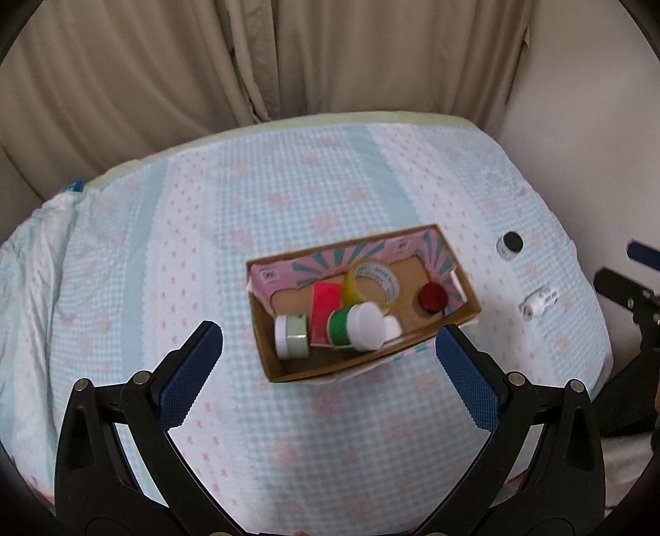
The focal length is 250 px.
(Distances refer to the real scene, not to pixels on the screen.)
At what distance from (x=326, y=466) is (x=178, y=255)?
0.462 meters

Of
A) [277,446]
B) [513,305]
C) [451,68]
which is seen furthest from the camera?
[451,68]

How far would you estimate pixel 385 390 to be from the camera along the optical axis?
34.1cm

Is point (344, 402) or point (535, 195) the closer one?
point (344, 402)

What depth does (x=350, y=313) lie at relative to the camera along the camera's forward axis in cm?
32.6

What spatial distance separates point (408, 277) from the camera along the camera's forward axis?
44.5 centimetres

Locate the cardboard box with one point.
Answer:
(289,373)

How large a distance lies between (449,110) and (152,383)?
1.105 metres

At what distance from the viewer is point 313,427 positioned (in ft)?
1.016

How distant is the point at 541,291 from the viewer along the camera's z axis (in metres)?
0.389

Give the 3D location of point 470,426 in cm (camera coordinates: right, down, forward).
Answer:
(23.0, 28.1, 29.9)

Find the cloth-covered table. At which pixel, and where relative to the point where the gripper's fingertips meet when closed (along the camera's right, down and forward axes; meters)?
(330, 433), offset (0.001, 0.225, 0.175)

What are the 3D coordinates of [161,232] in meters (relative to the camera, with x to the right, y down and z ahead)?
(-0.372, -0.052, 0.473)

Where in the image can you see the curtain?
[289,62]

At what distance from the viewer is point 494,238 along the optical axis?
19.42 inches

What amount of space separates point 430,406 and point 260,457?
0.272 meters

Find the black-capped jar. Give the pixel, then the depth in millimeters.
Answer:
[510,244], 447 millimeters

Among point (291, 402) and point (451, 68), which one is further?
point (451, 68)

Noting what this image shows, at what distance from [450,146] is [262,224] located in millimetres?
593

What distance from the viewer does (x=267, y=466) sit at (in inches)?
10.66

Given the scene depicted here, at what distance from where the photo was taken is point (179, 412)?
0.065 metres
